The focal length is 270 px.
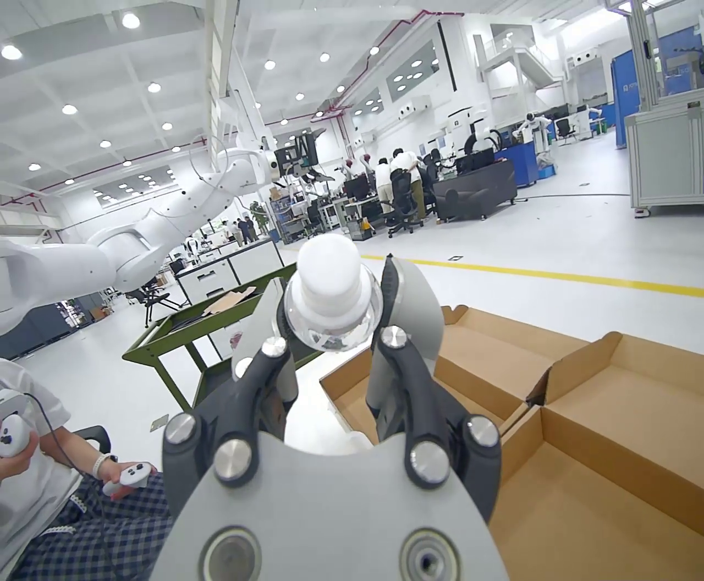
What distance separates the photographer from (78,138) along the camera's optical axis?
5005 mm

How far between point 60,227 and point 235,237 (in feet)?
15.20

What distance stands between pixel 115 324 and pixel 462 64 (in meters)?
8.59

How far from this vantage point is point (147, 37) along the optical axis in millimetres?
3165

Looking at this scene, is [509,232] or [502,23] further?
[502,23]

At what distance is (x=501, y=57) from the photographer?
478.3cm

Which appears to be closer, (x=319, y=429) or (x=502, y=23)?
(x=319, y=429)

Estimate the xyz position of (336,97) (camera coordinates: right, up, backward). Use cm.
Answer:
(-19.8, 513.0, -721.9)

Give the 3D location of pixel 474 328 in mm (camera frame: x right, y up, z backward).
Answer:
(336, -125, -667)

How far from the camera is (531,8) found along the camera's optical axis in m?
4.39

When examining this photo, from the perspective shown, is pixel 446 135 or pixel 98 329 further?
pixel 98 329

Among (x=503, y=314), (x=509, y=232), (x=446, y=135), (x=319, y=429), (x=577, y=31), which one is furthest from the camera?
(x=577, y=31)

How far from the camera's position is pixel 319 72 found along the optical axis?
587.0 centimetres

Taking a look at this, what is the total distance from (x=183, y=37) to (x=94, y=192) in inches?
198.08

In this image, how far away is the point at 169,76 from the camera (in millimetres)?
4423

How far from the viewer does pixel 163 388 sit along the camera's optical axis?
2216mm

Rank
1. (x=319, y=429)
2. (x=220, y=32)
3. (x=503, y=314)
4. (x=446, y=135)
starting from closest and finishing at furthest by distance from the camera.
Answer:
(x=319, y=429), (x=503, y=314), (x=220, y=32), (x=446, y=135)

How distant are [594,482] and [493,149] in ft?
15.57

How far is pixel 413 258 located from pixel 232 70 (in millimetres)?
4508

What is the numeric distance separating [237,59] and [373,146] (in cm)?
418.7

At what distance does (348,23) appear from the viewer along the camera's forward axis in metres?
4.47

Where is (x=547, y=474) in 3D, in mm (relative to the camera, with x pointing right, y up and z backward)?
(271, -258, -319)

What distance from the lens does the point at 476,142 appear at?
382.5 centimetres
